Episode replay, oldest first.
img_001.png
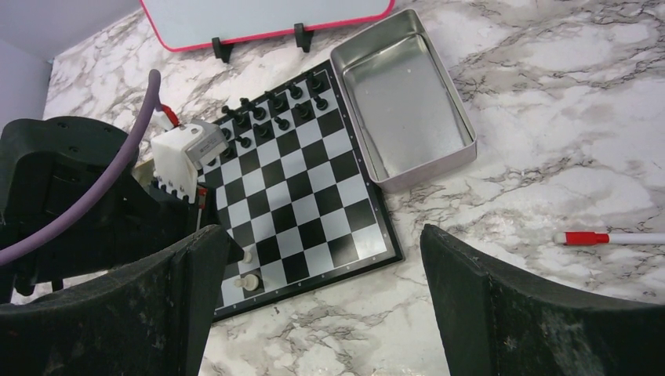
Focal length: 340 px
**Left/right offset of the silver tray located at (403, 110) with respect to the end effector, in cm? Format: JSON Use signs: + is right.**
{"right_cm": 8.9}

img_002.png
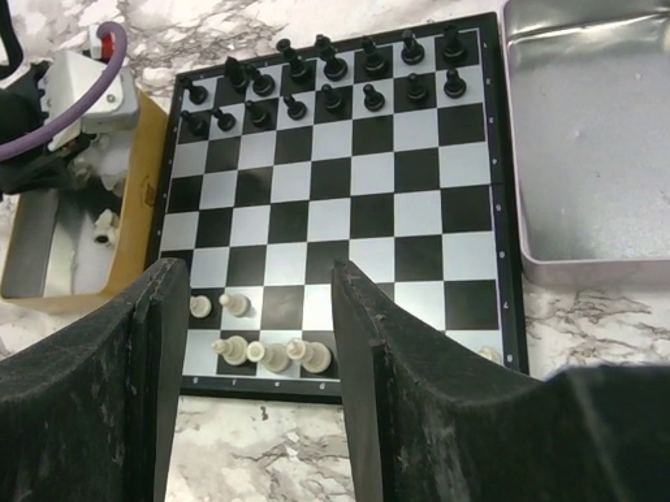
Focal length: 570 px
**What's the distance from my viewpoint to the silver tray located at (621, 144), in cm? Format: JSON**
{"result_cm": 35.9}

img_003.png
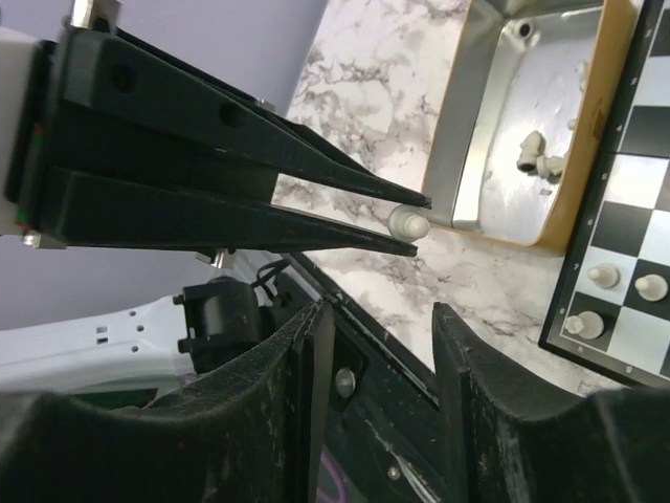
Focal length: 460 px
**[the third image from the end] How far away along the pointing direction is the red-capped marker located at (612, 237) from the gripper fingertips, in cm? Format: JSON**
{"result_cm": 8.0}

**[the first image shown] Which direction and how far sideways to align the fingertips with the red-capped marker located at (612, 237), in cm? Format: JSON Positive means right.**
{"right_cm": 25.6}

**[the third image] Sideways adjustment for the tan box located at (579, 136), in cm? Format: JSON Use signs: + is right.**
{"right_cm": 12.1}

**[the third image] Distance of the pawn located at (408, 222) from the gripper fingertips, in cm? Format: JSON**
{"result_cm": 4.0}

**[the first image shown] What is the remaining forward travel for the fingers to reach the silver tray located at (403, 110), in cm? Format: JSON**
{"result_cm": 25.9}

